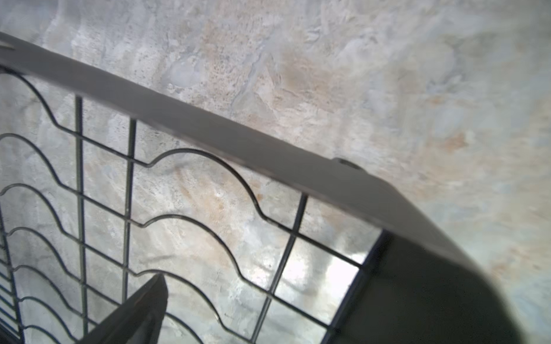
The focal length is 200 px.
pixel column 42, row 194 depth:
16.0 centimetres
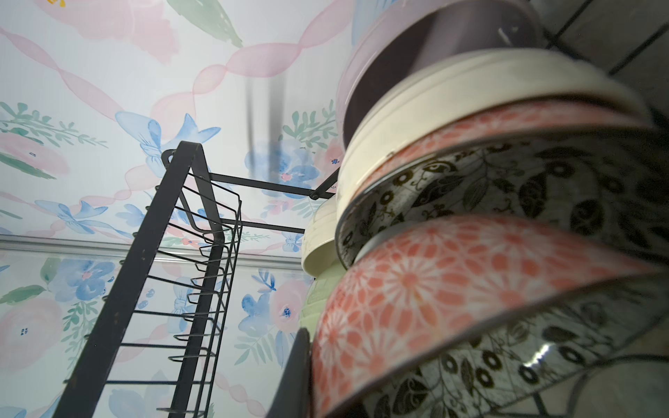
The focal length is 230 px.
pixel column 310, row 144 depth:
37.4 centimetres
